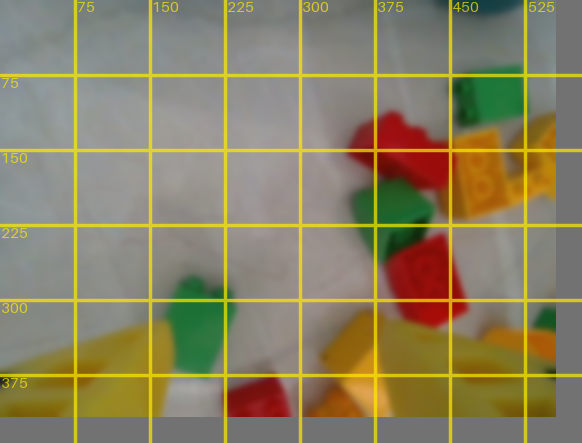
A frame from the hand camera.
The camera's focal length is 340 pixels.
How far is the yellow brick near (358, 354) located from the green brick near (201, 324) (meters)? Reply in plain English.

From the yellow brick near (358, 354) to the green brick near (201, 324) it is 0.082 metres.

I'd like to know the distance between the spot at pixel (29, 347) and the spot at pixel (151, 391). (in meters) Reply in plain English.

Taking depth into account, the spot at pixel (29, 347) and the spot at pixel (151, 391) are 0.126 metres apart.

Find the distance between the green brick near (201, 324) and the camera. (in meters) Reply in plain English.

The distance from the camera to the green brick near (201, 324) comes out to 0.166 metres.

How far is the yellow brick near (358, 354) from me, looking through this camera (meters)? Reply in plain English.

The z-distance from the camera to the yellow brick near (358, 354) is 0.177 metres.

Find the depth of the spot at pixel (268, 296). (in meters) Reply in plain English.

The depth of the spot at pixel (268, 296) is 0.190 metres.

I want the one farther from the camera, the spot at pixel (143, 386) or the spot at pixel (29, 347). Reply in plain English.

Of the spot at pixel (143, 386) and the spot at pixel (29, 347), the one farther from the camera is the spot at pixel (29, 347).

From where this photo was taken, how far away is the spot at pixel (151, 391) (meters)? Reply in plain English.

The distance from the camera to the spot at pixel (151, 391) is 0.078 metres.

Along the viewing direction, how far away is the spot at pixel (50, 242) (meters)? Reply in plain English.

The range from the camera to the spot at pixel (50, 242) is 0.165 metres.

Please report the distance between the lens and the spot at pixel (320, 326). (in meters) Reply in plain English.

The photo places the spot at pixel (320, 326) at a depth of 0.197 metres.

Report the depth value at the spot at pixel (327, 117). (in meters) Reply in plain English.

The distance between the lens and the spot at pixel (327, 117) is 0.197 metres.

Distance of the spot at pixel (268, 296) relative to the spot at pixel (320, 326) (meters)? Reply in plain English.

The actual distance between the spot at pixel (320, 326) and the spot at pixel (268, 296) is close to 0.036 metres.

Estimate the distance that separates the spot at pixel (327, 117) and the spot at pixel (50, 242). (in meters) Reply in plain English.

The distance separating the spot at pixel (327, 117) and the spot at pixel (50, 242) is roughly 0.160 metres.

